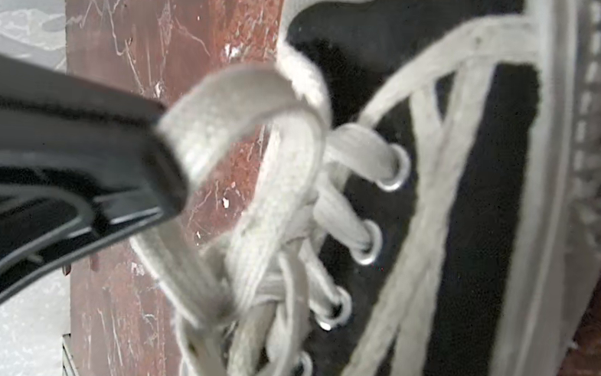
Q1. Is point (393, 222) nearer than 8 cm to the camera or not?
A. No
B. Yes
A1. A

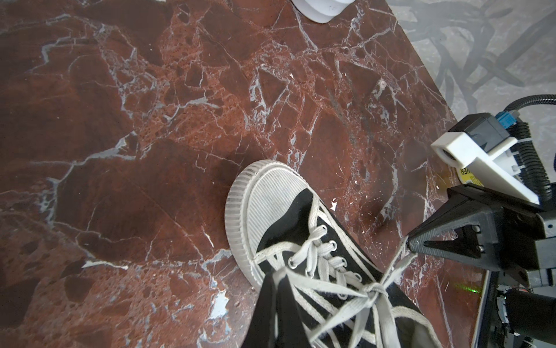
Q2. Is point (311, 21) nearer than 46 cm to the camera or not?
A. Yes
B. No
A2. A

